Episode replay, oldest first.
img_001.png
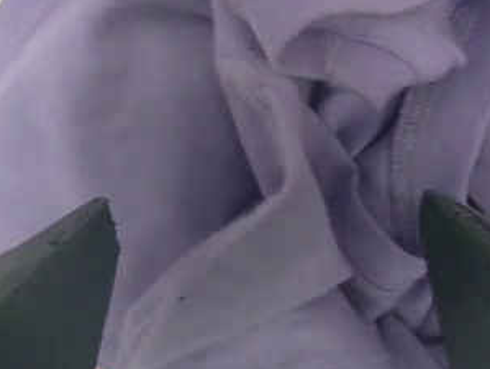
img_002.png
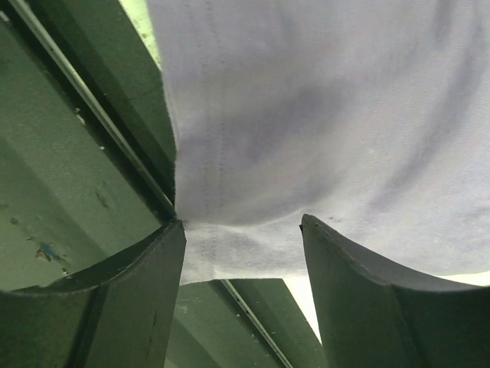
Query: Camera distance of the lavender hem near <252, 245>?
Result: Roughly 0.167 metres.
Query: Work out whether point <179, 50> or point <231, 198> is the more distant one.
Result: That's point <231, 198>.
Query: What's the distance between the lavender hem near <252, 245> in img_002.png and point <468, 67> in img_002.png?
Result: Looks like 0.129 metres.
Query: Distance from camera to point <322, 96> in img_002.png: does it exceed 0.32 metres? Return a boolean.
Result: False
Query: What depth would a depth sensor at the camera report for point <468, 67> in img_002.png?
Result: 0.125 metres, roughly.
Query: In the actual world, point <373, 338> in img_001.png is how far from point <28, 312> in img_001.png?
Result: ~0.111 metres
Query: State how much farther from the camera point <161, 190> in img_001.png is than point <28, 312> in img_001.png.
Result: About 0.085 metres.
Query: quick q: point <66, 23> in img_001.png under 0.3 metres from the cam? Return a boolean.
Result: True
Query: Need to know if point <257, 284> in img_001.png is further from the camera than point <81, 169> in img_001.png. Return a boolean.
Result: False
